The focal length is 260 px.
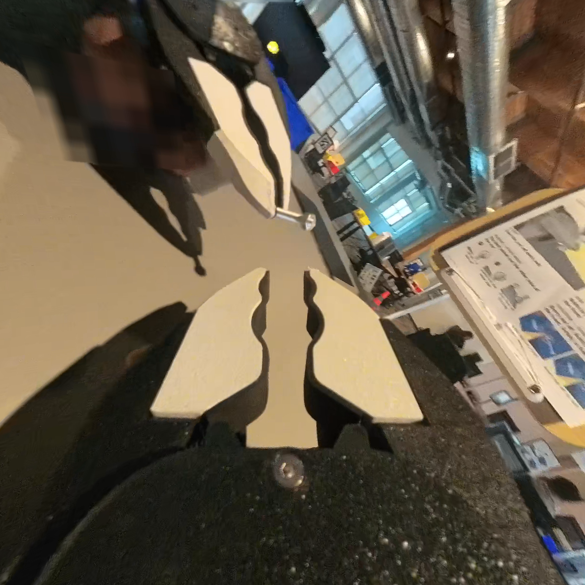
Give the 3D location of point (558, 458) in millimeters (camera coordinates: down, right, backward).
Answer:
(2342, 3778, -3854)

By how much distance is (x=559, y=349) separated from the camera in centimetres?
35.9

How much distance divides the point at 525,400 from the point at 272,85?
472mm

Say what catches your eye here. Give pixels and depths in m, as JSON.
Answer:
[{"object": "table", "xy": [76, 246], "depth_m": 0.143}, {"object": "bolt", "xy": [295, 217], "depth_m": 0.162}]

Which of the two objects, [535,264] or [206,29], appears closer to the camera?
[206,29]

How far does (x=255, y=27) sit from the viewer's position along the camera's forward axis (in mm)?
4003

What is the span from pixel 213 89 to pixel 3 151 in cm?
11.9

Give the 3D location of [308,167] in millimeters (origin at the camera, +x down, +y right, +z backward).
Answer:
(-2338, 287, -4813)

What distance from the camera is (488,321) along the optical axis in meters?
0.390

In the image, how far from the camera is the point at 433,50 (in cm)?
424.4

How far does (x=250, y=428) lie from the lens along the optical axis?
0.566 feet

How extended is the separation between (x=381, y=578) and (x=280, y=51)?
5648mm

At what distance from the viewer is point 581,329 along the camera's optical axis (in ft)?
1.168

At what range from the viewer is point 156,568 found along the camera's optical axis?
0.126ft

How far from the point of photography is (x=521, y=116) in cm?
392.9

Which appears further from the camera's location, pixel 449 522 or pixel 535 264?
pixel 535 264

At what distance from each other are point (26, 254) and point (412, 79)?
6490 millimetres

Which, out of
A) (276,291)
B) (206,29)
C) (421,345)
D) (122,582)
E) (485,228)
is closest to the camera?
(122,582)
